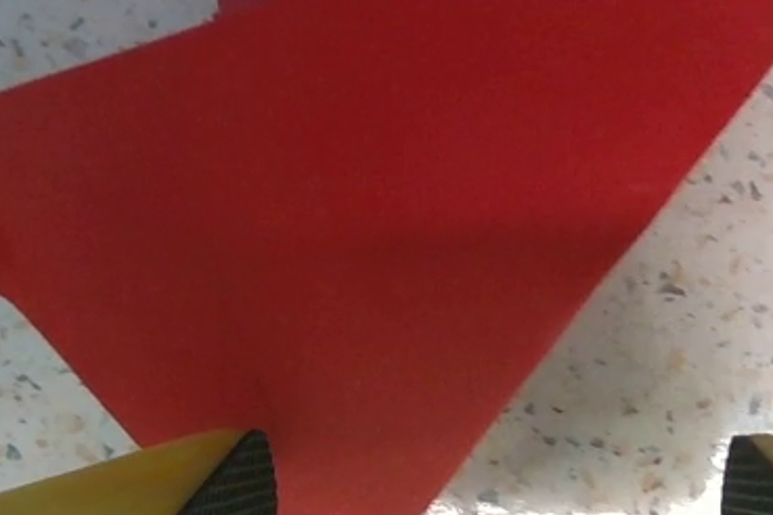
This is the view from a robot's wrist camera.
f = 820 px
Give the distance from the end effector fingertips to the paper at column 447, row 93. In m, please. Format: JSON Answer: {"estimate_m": 0.052}
